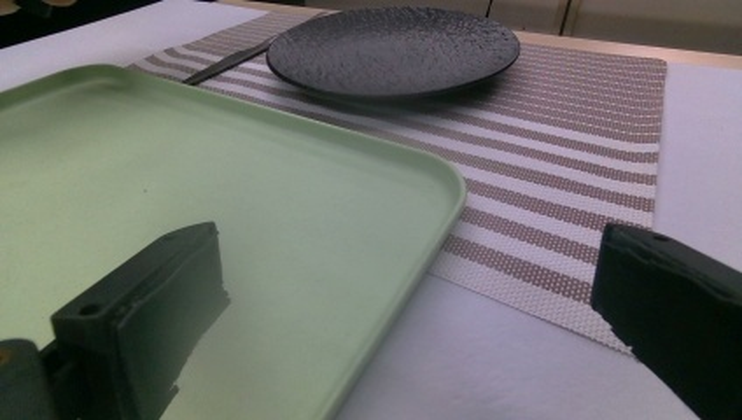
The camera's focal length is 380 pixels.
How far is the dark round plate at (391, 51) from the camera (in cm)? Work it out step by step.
Physical span ≈ 20.1 cm
Opposite edges: (268, 52), (518, 52)
Span in pixels = 518 − 268 = 250 px
Distance from the camera = focal length × physical span ÷ span in pixels = 380 × 20.1 ÷ 250 = 30.6 cm
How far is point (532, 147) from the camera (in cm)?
23.1
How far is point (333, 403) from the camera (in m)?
0.121
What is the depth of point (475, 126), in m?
0.252
